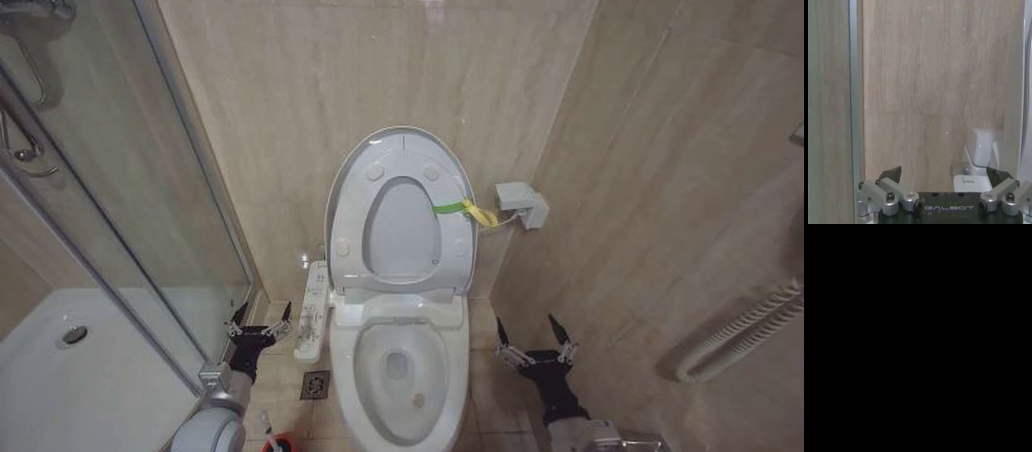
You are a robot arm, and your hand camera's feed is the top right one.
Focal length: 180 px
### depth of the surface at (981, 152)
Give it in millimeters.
Around 475 mm.

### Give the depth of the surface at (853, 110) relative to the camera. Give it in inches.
Maybe 24.6 in.

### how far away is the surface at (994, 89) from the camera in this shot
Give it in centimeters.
Somewhere near 62.3 cm.

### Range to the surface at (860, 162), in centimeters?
63.4 cm or so.

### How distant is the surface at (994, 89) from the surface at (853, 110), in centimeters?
Approximately 49.3 cm.

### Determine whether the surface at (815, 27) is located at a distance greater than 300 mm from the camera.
yes

